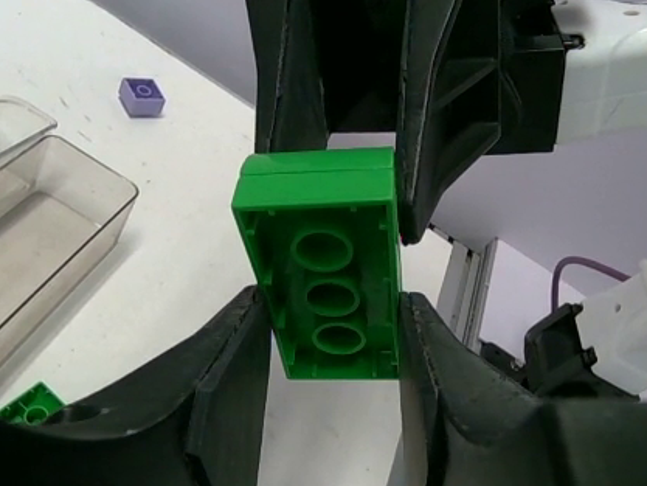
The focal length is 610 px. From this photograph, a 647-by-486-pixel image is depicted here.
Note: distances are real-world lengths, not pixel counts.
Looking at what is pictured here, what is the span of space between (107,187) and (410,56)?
36.5 cm

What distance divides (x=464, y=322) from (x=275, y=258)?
21.07 inches

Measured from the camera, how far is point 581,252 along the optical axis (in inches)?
29.24

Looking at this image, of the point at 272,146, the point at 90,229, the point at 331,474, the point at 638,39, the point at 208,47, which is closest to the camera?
the point at 272,146

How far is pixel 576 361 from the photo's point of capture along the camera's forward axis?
44.3 cm

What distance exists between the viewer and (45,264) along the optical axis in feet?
1.49

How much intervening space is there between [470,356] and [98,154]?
1.675ft

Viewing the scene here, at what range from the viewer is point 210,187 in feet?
1.93

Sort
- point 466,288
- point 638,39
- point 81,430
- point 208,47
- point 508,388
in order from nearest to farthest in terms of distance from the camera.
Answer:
point 81,430, point 508,388, point 638,39, point 466,288, point 208,47

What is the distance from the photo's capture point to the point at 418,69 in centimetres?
15.2

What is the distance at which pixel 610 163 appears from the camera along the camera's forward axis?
670 mm

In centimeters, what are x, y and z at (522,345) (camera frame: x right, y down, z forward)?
(21.6, 11.1, 65.2)

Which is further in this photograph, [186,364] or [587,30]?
[587,30]

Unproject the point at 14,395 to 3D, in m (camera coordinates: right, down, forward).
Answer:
(-0.190, 0.094, 0.386)

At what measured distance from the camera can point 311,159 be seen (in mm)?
129

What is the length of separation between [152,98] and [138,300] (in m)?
0.22

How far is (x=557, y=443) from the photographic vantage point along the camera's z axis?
0.04 m

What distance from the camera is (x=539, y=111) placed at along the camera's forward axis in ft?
0.93

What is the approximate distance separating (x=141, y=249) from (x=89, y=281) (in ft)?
0.18

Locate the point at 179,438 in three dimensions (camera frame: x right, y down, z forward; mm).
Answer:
(-17, 23, 74)

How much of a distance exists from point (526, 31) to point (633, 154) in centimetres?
45.3

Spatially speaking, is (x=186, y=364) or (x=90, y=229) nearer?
(x=186, y=364)

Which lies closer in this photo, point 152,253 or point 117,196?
point 117,196
